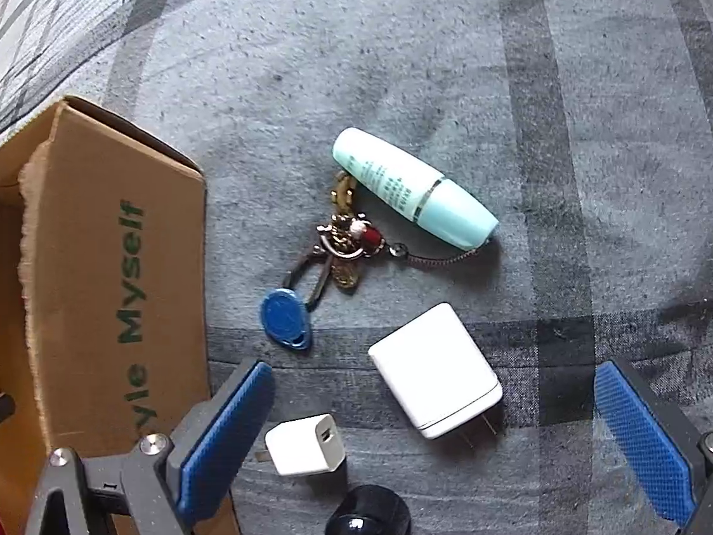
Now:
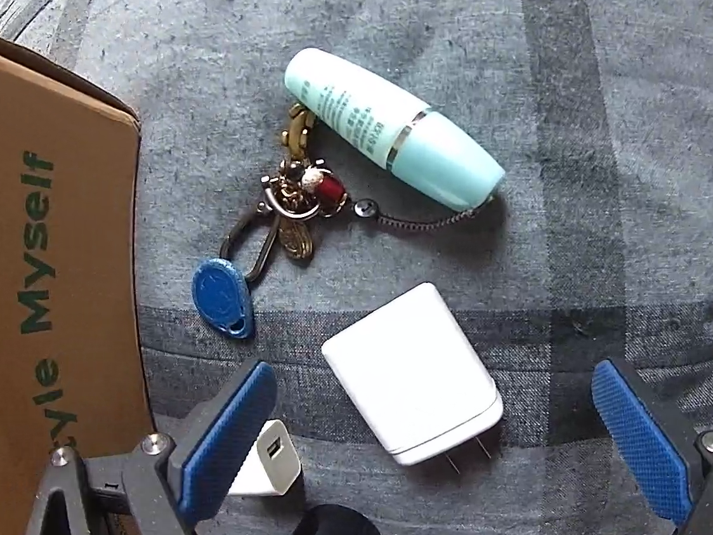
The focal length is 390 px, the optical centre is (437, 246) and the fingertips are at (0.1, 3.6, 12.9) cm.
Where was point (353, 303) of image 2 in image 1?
[390, 320]
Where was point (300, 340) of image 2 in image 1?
[348, 349]
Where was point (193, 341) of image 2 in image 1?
[259, 353]
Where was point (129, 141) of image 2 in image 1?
[198, 193]
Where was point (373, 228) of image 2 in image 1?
[404, 264]
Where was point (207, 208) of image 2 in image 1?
[271, 250]
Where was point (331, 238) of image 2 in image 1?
[372, 272]
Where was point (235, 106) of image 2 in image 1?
[291, 170]
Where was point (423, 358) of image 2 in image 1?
[443, 356]
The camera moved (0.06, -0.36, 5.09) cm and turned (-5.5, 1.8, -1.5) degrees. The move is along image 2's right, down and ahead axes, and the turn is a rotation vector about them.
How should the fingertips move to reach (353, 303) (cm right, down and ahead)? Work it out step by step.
Match in image 1: (390, 320)
Lens distortion: small
With the camera's turn undone = (390, 320) rotated by (5.5, -1.8, 1.5) degrees = (377, 281)
Shift in x = 377 − 353 = 24 px
Pixels from centre = 377 − 437 = -60 px
Depth = (focal length × move right − pixels from centre × move ahead) / shift = (390 × 0.06 − (-60) × 5.09) / 24 = (23.4 − (-305.4)) / 24 = 328.8 / 24 = 13.7 cm
Right of the camera = (x − centre x) × depth / focal length = (353 − 437) × 13.7 / 390 = -3.0 cm
Down from the camera = (y − centre y) × depth / focal length = (303 − 246) × 13.7 / 390 = 2.0 cm
From the fingertips = (right, down, depth) − fingertips = (-3.0, 2.0, 13.7) − (0.1, 3.6, 12.9) = (-3.1, -1.6, 0.8) cm
Between the fingers? maybe
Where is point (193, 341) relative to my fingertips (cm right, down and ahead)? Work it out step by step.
Match in image 1: (259, 353)
Lens distortion: too large to triangulate
Estimated depth ≈ 13.9 cm
Right of the camera ≈ -10.4 cm
Down from the camera ≈ 4.0 cm
From the fingertips = (right, down, depth) − fingertips = (-10.4, 4.0, 13.9) − (0.1, 3.6, 12.9) = (-10.5, 0.4, 1.0) cm
Between the fingers? no
